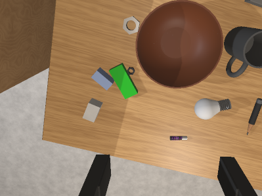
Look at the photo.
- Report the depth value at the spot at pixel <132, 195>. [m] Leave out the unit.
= 1.695
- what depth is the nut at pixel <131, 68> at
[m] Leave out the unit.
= 0.471
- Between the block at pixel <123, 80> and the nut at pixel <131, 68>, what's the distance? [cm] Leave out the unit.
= 3.3
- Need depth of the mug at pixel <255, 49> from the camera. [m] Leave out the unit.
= 0.410
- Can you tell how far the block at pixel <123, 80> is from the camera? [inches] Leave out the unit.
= 18.7
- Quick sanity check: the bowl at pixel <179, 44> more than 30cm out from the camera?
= Yes.
